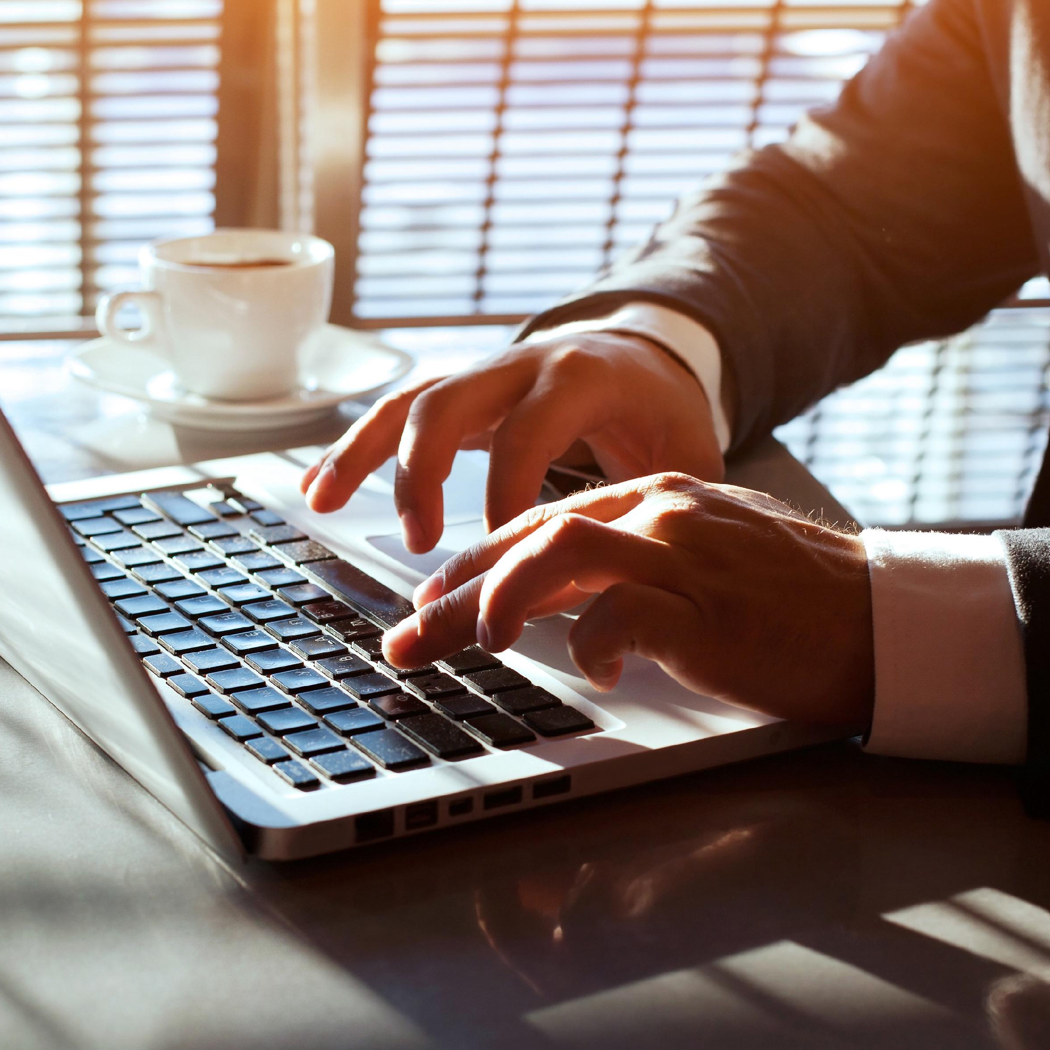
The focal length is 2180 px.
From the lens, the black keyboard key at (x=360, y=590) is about 782 millimetres away.
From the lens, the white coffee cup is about 1000 millimetres away.
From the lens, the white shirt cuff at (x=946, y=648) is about 698 millimetres away.
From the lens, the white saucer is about 993 millimetres away.
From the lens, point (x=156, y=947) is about 610 millimetres away.
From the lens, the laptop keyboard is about 733 millimetres away.
